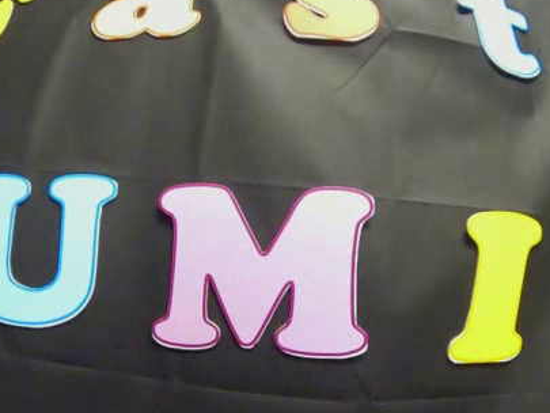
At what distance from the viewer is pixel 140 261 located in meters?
0.742

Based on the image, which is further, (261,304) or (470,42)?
(470,42)

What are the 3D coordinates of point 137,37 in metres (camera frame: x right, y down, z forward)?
(-0.288, -0.419, 0.857)

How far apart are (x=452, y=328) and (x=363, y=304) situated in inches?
6.93

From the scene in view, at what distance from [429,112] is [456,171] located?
14.7cm

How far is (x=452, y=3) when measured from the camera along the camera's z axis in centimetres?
90.3

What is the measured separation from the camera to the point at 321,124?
811 mm

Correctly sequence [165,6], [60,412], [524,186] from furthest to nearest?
[165,6], [524,186], [60,412]

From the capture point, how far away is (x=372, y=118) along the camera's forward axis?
0.817 m

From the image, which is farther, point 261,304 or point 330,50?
point 330,50

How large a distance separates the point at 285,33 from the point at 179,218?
48.5cm

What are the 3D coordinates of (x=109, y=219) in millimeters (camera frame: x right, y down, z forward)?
(-296, 22, 759)

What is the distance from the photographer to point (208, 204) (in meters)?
0.768

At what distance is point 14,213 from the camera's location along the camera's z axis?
75.3 centimetres

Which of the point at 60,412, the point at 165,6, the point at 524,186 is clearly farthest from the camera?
the point at 165,6

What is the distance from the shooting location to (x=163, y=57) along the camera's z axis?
0.844 metres

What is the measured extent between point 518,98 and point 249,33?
592 millimetres

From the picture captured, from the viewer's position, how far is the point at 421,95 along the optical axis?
0.834 meters

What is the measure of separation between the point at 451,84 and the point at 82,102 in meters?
0.748

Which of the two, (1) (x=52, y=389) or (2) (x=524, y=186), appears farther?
(2) (x=524, y=186)

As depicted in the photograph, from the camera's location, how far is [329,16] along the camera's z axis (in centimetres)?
87.7

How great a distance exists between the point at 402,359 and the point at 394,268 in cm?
18.4

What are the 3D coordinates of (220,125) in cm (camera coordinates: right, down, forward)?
(-9.9, -17.3, 80.8)
